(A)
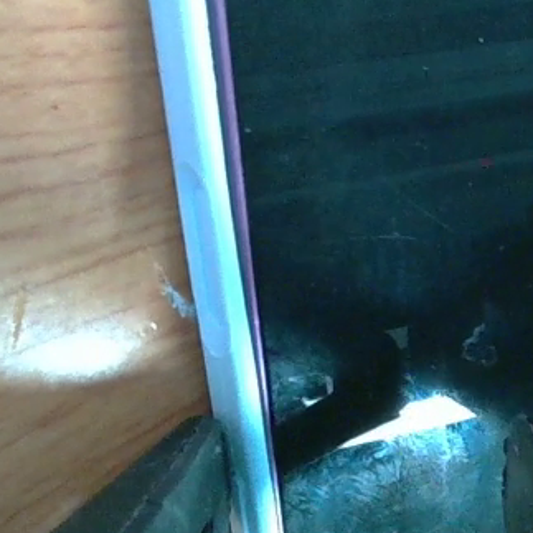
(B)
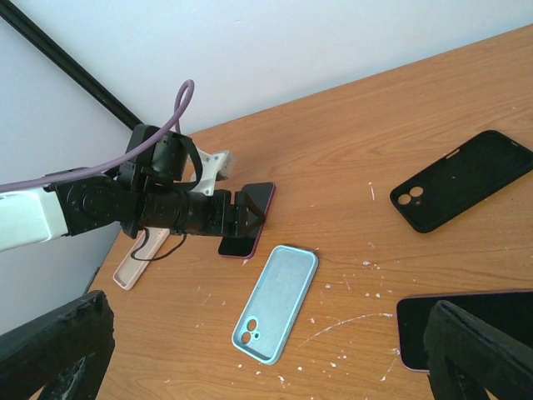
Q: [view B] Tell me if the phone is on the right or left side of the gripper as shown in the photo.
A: Right
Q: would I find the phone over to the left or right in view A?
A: Right
